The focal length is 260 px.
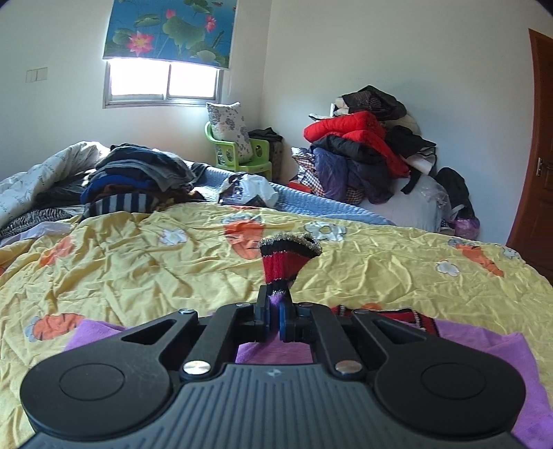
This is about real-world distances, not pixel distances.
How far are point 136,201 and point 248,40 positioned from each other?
2.437 metres

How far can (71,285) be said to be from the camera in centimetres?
29.9

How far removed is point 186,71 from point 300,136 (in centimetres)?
123.1

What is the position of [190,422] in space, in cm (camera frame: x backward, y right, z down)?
(-4.1, -1.7, 4.0)

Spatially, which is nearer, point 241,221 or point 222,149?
point 241,221

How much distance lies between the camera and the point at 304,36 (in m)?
2.007

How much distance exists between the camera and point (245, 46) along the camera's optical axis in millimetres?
2129

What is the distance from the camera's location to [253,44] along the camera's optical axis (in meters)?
2.191

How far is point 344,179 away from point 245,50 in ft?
6.094

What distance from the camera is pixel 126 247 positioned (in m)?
0.415

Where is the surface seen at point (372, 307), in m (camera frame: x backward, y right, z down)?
(-0.339, 0.141, 0.109)

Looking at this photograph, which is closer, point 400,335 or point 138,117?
point 400,335

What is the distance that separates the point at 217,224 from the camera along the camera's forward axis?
1.825 feet

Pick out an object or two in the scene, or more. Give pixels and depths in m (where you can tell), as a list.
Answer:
- green chair (261,167)
- brown door (539,155)
- white bag (249,190): 0.751 m

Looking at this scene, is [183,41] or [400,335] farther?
[183,41]

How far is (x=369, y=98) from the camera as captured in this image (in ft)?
4.622

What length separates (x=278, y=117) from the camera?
8.109 ft

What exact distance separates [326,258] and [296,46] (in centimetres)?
249.1
